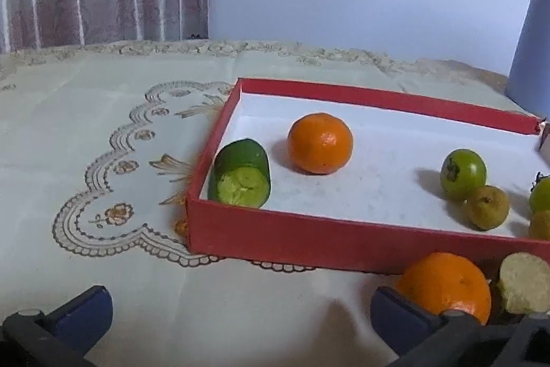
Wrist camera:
**Question:** With pixel x increasing to the right, is the red tray seen at (380, 210)'s x-coordinate minus the image centre's x negative or positive?
**Answer:** Positive

**Question:** In photo terms, if a rope tied to the red tray seen at (380, 210) is pulled rightwards, does the red tray seen at (380, 210) move away from the centre or toward the centre?
**Answer:** Away from the centre

